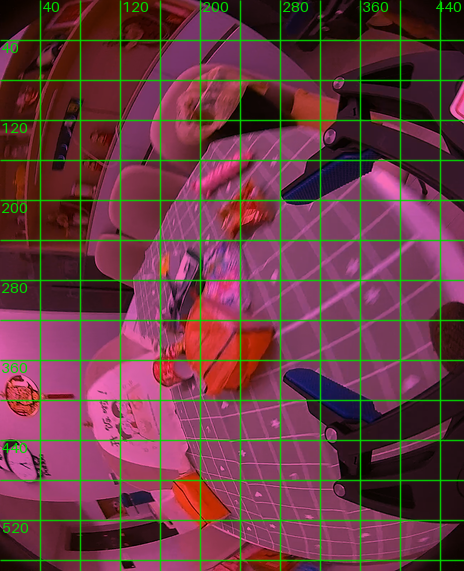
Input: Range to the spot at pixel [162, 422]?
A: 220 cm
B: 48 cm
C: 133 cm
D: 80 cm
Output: B: 48 cm
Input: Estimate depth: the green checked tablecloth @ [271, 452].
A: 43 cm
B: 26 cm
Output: B: 26 cm
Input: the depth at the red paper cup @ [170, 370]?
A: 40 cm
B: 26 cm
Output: A: 40 cm
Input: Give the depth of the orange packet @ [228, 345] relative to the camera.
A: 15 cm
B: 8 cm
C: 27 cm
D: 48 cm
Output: C: 27 cm
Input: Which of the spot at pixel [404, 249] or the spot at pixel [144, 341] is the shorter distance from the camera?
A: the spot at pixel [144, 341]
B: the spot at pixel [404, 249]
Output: B: the spot at pixel [404, 249]
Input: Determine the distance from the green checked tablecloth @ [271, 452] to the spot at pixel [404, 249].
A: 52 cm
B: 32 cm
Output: B: 32 cm
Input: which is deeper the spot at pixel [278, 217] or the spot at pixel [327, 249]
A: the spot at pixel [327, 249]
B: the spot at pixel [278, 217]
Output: B: the spot at pixel [278, 217]
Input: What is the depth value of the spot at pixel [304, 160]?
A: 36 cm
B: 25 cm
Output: B: 25 cm
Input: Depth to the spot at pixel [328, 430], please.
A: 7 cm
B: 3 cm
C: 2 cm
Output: A: 7 cm
